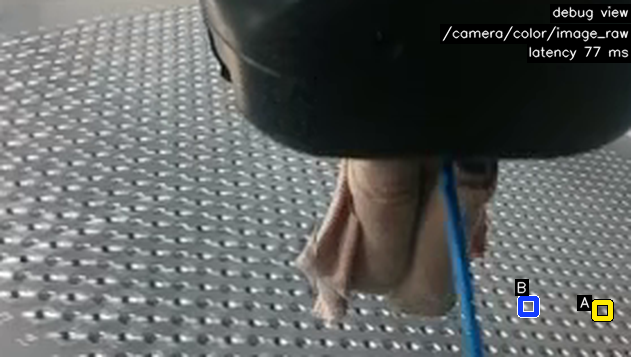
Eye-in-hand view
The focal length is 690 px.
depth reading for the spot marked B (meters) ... 0.482
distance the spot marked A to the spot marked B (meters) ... 0.068
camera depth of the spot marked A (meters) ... 0.502
